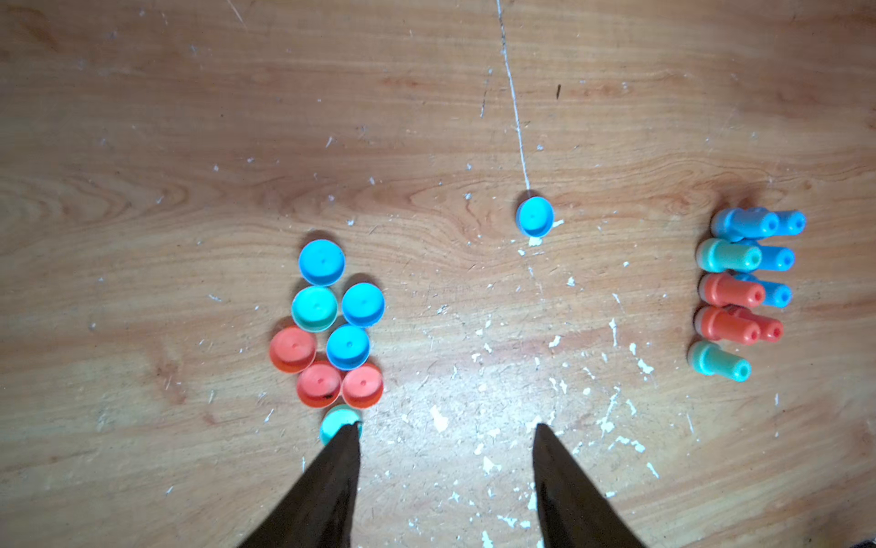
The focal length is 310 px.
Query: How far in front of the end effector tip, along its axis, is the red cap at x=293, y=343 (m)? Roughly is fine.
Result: 0.09 m forward.
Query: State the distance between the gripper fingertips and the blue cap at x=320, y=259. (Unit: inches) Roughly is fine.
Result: 5 in.
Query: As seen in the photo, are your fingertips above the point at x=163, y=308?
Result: No.
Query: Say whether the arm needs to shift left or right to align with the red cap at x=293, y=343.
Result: The red cap at x=293, y=343? left.
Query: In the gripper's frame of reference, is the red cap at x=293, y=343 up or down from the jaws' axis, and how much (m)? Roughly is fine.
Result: It's 0.04 m down.
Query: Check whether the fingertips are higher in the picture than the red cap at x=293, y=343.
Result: No.
